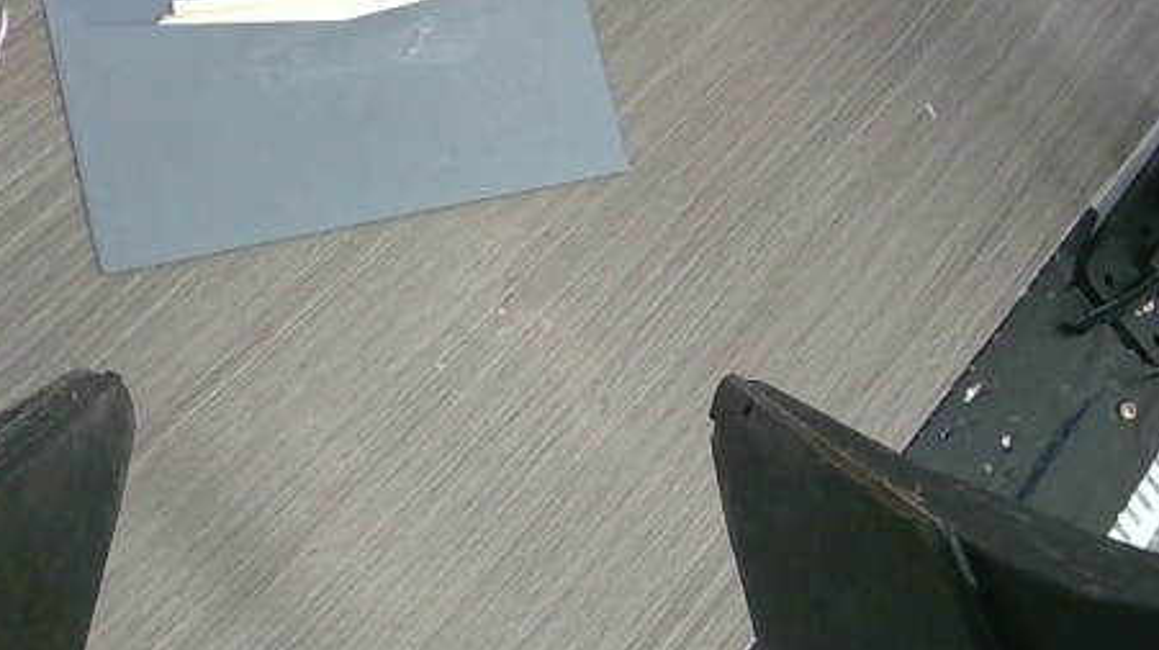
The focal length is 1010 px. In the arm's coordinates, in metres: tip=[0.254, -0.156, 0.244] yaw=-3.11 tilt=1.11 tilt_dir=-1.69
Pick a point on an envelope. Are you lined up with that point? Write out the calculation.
Envelope: at (224, 137)
Where the gripper would land if lowered straight down: (245, 451)
Gap right in the image ≈ -0.012 m
Gap up in the image ≈ 0.117 m
Image right, in the arm's axes = (cos(yaw), sin(yaw)) = (cos(-3.11), sin(-3.11)) = (-1.000, -0.032)
Image up, in the arm's axes = (-sin(yaw), cos(yaw)) = (0.032, -1.000)
Move = gap right · image right + gap up · image up = -0.012 · (-1.000, -0.032) + 0.117 · (0.032, -1.000) = (0.016, -0.117) m
Goal = tip + move = (0.254, -0.156) + (0.016, -0.117) = (0.270, -0.273) m
Distance to move = √(0.016² + (-0.117)²) = 0.118 m
Lined up (within 0.02 m)? 0.118 ≥ 0.02, so no
